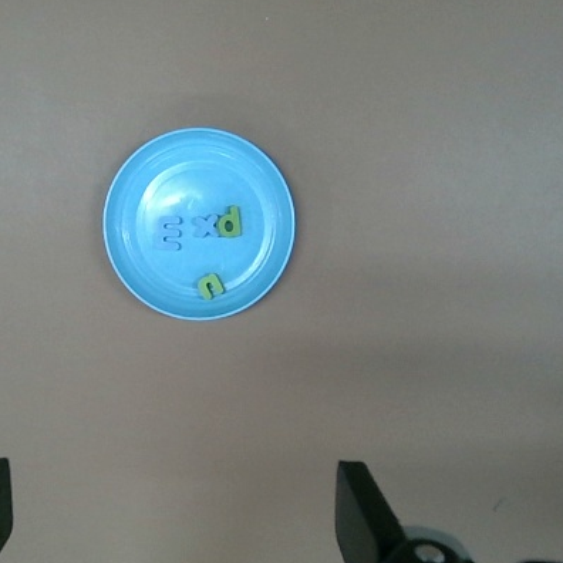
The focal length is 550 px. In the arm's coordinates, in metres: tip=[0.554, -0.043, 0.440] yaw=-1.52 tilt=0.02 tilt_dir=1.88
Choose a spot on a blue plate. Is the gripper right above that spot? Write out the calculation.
Blue plate: pixel (198, 219)
Going straight down, the gripper lands at: (207, 303)
Error right in the image ≈ -0.008 m
Error up in the image ≈ 0.090 m
Image right, in the arm's axes = (cos(yaw), sin(yaw)) = (cos(-1.52), sin(-1.52)) = (0.051, -0.999)
Image up, in the arm's axes = (-sin(yaw), cos(yaw)) = (0.999, 0.051)
Move = error right · image right + error up · image up = -0.008 · (0.051, -0.999) + 0.090 · (0.999, 0.051) = (0.090, 0.013) m
Goal = tip + move = (0.554, -0.043) + (0.090, 0.013) = (0.644, -0.030) m
Distance to move = √(0.090² + 0.013²) = 0.091 m
Lined up (within 0.02 m)? 0.091 ≥ 0.02, so no
